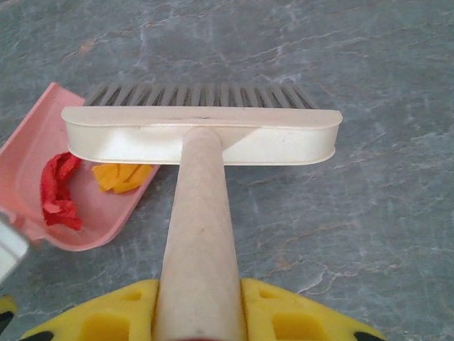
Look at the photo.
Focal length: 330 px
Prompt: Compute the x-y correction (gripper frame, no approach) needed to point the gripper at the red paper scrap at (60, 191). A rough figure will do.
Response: left 127 millimeters, down 69 millimeters

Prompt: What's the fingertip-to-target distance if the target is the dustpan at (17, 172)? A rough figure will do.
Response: 289 millimeters

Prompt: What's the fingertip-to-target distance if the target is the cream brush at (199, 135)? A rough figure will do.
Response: 85 millimeters

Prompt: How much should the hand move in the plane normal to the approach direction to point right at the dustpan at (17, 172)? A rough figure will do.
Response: left 182 millimeters, down 65 millimeters

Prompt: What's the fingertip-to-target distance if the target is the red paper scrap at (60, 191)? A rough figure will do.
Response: 234 millimeters

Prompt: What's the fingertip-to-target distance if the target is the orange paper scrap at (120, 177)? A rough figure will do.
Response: 207 millimeters

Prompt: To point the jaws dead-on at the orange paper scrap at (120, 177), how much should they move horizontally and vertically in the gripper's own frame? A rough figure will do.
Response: left 72 millimeters, down 55 millimeters

